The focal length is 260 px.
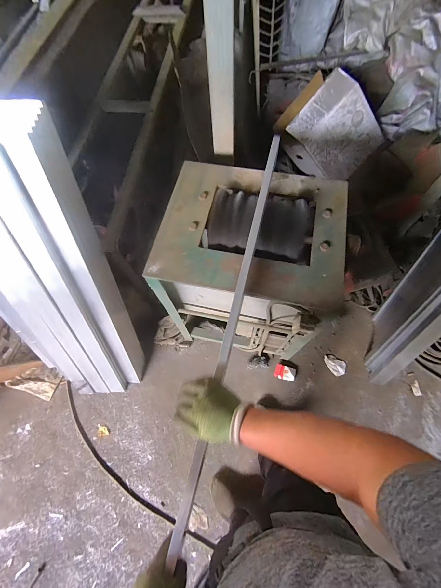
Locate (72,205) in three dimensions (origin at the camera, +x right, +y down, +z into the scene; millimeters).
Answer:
(-435, -259, 763)

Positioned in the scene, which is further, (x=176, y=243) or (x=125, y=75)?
(x=125, y=75)

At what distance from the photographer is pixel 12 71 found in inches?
48.11

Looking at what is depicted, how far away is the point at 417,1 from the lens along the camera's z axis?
1.437m

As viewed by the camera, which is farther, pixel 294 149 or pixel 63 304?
pixel 294 149

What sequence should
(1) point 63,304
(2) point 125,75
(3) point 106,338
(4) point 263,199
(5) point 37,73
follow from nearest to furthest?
(4) point 263,199 < (1) point 63,304 < (3) point 106,338 < (5) point 37,73 < (2) point 125,75

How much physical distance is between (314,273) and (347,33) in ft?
5.523

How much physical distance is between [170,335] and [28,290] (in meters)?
0.690

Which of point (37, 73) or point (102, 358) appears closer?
point (102, 358)

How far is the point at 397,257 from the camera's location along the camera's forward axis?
4.880 feet

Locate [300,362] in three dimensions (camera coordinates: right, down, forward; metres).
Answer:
(0.415, 0.359, 1.358)

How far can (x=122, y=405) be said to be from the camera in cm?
131.0

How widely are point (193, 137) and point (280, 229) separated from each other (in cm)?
119.5

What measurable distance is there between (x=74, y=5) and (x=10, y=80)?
1.567 ft

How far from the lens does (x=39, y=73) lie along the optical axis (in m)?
1.284

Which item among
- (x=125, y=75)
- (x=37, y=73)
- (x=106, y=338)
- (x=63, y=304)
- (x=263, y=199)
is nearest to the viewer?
(x=263, y=199)

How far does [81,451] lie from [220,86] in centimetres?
159.8

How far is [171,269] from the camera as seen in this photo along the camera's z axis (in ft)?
2.547

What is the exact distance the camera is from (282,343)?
119.8 centimetres

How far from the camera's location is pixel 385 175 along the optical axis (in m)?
1.392

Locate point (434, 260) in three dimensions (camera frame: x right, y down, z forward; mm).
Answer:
(849, -132, 1033)

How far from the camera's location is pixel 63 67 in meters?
1.335

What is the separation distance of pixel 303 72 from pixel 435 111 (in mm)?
755
